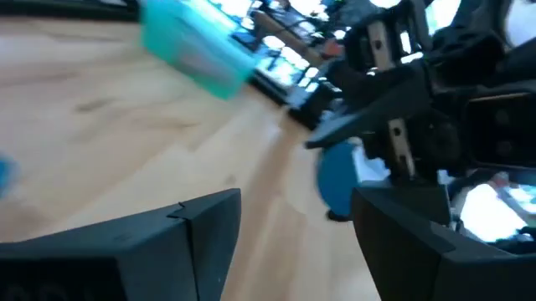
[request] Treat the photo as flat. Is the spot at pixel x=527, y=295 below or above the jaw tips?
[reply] Below
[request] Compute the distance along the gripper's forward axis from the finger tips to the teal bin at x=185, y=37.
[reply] ~36.8 cm
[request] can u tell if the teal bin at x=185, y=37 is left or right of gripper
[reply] Left
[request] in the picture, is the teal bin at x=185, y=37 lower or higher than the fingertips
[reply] Higher
